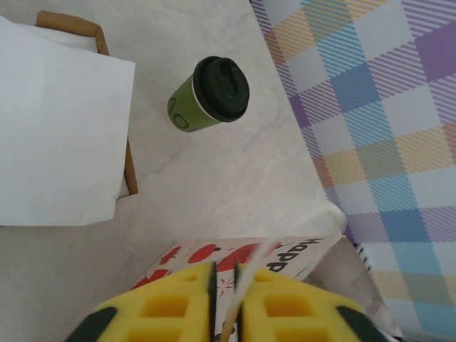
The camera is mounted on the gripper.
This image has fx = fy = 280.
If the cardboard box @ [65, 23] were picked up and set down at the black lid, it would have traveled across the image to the right.
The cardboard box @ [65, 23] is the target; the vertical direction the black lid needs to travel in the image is up.
